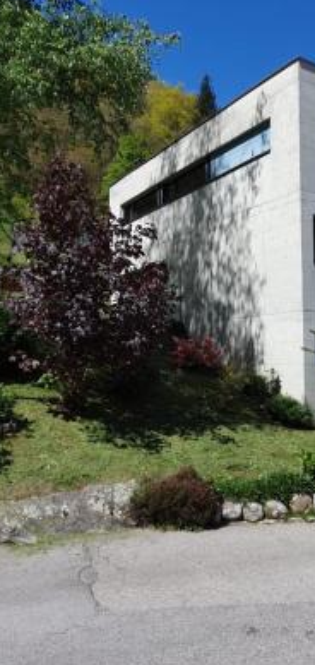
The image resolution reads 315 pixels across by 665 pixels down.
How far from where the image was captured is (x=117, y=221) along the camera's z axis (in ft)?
29.8

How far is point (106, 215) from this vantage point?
28.8 feet

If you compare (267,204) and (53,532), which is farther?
(267,204)

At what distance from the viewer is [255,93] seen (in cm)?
1196

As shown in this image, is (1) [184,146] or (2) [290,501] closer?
(2) [290,501]

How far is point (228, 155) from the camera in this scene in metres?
13.1

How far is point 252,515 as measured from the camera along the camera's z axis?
242 inches

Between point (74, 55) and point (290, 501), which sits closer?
point (290, 501)

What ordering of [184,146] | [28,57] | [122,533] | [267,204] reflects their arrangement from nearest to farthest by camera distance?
[122,533] < [28,57] < [267,204] < [184,146]

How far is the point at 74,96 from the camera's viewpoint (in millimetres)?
11326

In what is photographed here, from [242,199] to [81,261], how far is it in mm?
5813

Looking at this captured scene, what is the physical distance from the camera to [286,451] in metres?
8.08

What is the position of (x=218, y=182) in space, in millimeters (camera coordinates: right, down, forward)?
(1557, -3736, 13244)

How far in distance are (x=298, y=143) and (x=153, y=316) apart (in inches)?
211

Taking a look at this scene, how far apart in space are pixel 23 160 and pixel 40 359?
482 cm

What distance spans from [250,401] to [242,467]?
327 cm

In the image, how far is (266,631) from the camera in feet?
11.8

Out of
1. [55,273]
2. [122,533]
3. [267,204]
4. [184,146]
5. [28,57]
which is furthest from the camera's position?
[184,146]

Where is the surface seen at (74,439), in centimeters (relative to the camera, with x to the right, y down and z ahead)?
(-116, 154, 766)

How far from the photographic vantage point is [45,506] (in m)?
6.07

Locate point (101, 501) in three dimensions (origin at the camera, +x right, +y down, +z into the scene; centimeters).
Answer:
(-63, 197, 616)

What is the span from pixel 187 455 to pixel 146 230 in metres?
3.72

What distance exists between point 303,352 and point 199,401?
7.78 ft
